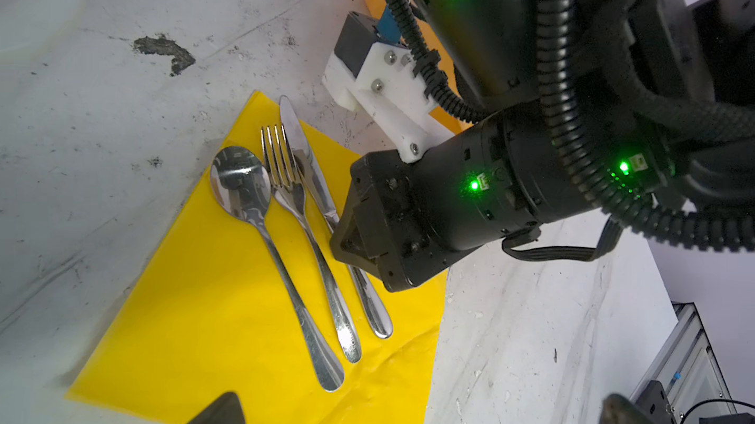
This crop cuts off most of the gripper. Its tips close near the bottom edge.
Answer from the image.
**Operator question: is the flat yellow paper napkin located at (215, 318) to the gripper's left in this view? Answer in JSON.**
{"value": true}

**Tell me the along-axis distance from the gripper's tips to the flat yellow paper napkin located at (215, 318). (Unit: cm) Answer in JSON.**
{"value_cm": 10.3}

